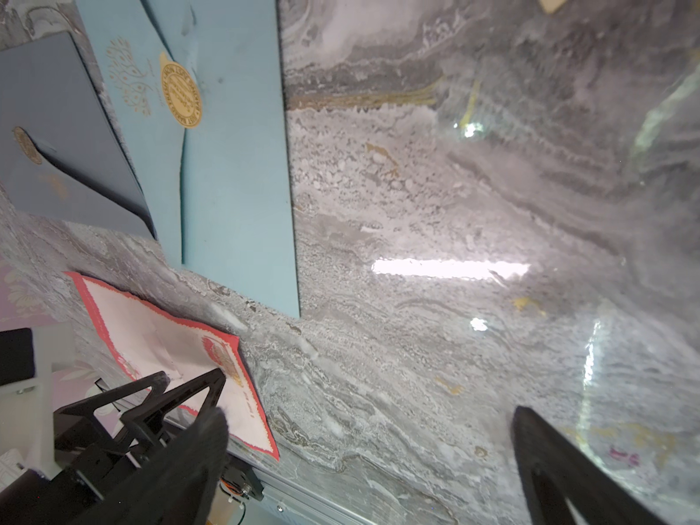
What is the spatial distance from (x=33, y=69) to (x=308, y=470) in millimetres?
355

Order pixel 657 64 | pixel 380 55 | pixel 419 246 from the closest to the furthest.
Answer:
pixel 657 64 < pixel 380 55 < pixel 419 246

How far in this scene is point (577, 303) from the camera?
100 millimetres

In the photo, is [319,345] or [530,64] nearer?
[530,64]

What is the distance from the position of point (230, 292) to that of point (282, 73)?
139 millimetres

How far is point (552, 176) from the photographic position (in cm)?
8.6

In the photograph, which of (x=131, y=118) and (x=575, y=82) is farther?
(x=131, y=118)

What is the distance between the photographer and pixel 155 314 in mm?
284

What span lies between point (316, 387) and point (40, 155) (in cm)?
25.7

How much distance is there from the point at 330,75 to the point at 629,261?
113 mm

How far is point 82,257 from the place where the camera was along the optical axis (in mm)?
304

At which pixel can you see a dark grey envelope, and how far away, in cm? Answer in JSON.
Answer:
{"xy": [50, 135], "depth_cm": 21.0}

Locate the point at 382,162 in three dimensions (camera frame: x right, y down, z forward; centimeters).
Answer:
(1.2, -3.5, 11.0)

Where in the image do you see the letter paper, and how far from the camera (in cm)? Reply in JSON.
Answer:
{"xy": [159, 334], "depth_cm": 30.7}

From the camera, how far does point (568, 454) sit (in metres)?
0.07

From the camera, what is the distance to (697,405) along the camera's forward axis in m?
0.10

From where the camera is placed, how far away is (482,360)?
13.2 centimetres

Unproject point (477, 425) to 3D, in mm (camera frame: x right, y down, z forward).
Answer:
(69, 81, 155)

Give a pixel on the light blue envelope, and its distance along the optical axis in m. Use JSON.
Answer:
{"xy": [232, 191], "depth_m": 0.156}

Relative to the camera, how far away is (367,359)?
0.17 m
